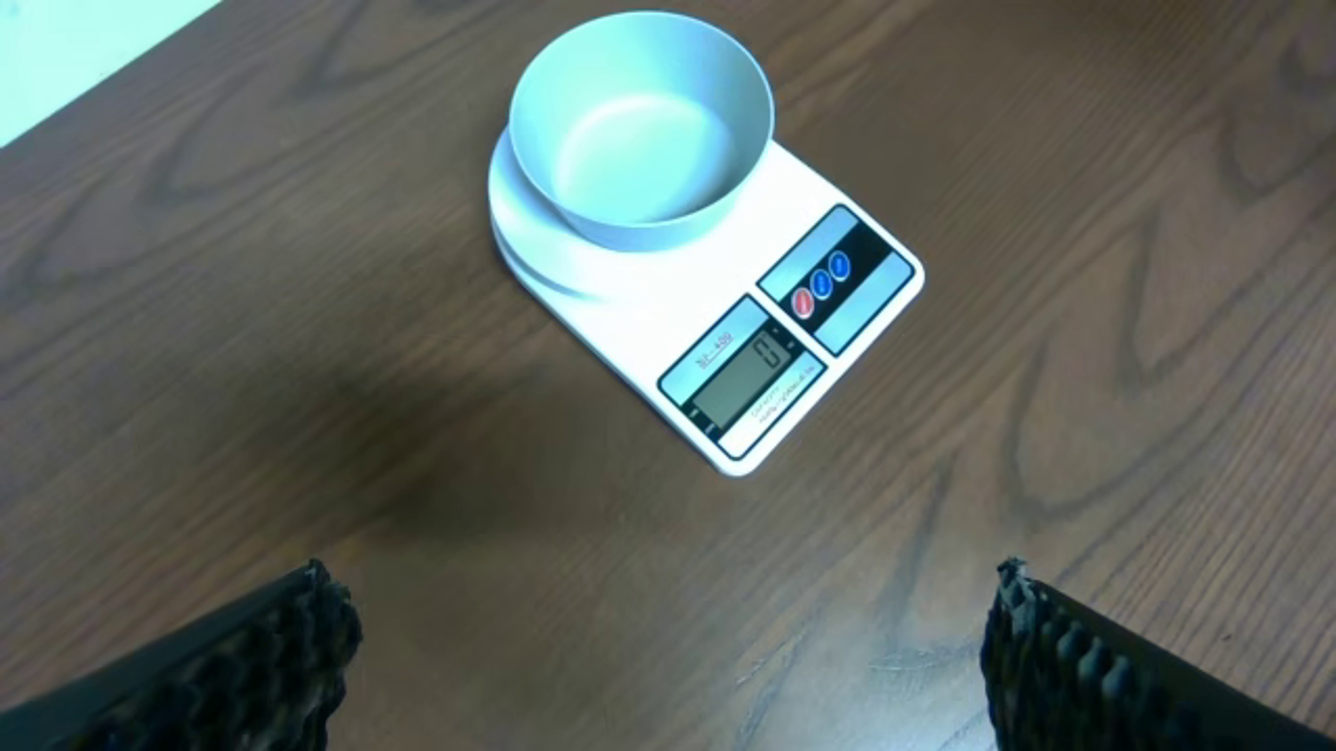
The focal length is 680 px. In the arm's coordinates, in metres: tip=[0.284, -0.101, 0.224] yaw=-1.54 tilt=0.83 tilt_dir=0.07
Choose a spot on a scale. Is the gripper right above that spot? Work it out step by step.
Scale: at (673, 313)
Where the gripper would land: (689, 631)
Error right in the image ≈ -0.007 m
Error up in the image ≈ 0.148 m
Image right, in the arm's axes = (cos(yaw), sin(yaw)) = (cos(-1.54), sin(-1.54)) = (0.031, -1.000)
Image up, in the arm's axes = (-sin(yaw), cos(yaw)) = (1.000, 0.031)
Move = error right · image right + error up · image up = -0.007 · (0.031, -1.000) + 0.148 · (1.000, 0.031) = (0.148, 0.012) m
Target = tip + move = (0.284, -0.101) + (0.148, 0.012) = (0.432, -0.089) m
Length of the move = √(0.148² + 0.012²) = 0.148 m
Lined up (within 0.02 m)? 0.148 ≥ 0.02, so no
